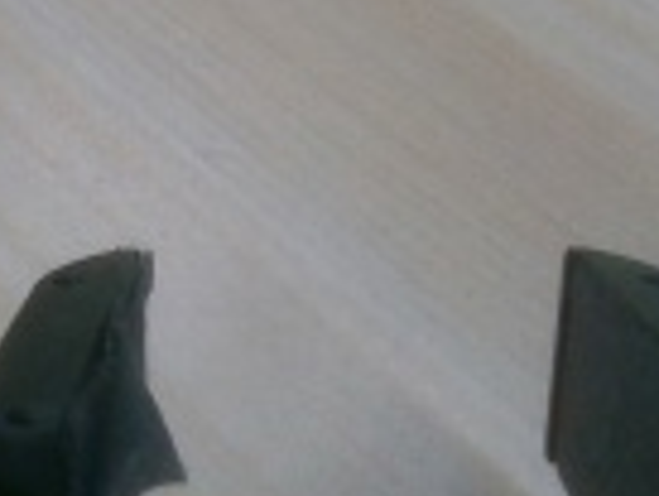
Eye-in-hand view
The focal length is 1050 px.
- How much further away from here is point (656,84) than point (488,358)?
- About 2 centimeters.
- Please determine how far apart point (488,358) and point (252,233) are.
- About 4 centimeters.
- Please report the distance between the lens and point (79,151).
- About 16 centimeters.
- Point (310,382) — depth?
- About 14 centimeters.
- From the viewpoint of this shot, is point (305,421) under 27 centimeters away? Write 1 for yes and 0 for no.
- 1
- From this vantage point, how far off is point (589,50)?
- About 17 centimeters.
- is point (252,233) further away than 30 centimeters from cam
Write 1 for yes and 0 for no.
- 0
